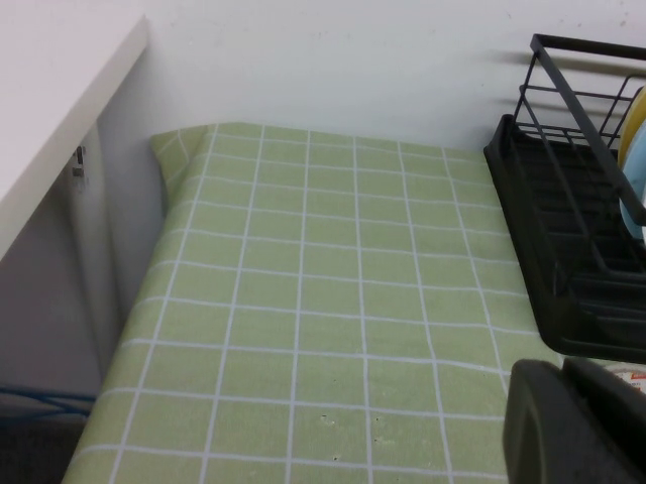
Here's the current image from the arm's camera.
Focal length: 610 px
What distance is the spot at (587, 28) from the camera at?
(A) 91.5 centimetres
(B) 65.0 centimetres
B

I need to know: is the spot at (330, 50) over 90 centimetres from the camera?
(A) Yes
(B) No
B

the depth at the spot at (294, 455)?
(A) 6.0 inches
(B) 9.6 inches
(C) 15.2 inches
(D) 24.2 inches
C

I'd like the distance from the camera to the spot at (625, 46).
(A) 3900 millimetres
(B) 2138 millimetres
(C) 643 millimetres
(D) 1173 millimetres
C

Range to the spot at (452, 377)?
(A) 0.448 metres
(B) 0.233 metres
A

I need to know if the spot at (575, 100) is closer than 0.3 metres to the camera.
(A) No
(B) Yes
A

